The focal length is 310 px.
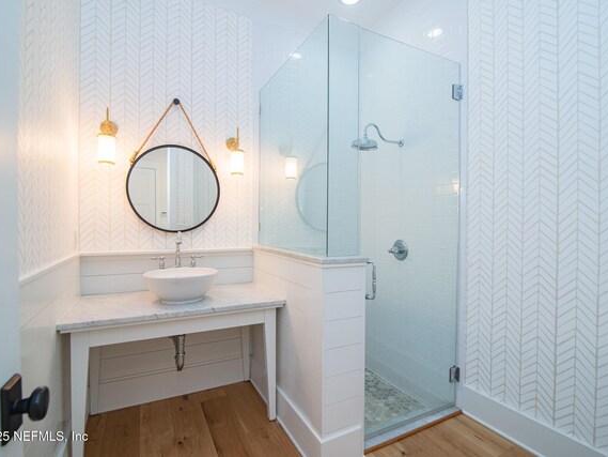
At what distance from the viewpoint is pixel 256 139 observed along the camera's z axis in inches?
94.1

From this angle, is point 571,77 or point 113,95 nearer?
point 571,77

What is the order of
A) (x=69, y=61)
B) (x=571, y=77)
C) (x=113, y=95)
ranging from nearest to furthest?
(x=571, y=77) < (x=69, y=61) < (x=113, y=95)

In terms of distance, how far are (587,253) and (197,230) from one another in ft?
7.26

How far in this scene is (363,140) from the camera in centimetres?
183

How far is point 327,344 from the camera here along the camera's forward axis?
1435mm

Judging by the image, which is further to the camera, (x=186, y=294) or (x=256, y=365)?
(x=256, y=365)

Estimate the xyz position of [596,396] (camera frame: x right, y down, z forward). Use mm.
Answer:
(1279, 731, 1310)

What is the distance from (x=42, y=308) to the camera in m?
1.16

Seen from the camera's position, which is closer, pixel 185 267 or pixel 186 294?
pixel 186 294

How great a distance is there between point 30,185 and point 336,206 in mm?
1187

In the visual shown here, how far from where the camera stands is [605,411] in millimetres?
1286

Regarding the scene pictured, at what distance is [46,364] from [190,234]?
1.12m

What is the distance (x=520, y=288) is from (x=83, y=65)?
2825mm

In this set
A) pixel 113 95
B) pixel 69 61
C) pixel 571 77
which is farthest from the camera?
pixel 113 95

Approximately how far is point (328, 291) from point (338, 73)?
107 centimetres

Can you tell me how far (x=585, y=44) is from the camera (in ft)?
4.41

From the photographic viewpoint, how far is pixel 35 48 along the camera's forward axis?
44.6 inches

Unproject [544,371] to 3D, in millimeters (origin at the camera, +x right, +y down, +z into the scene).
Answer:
(1191, 708, 1492)

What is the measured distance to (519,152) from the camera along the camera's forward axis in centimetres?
160

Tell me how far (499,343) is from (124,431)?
2147 mm

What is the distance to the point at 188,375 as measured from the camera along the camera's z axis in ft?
7.05

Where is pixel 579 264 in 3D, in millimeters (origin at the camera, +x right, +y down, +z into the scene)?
(1251, 164, 1363)
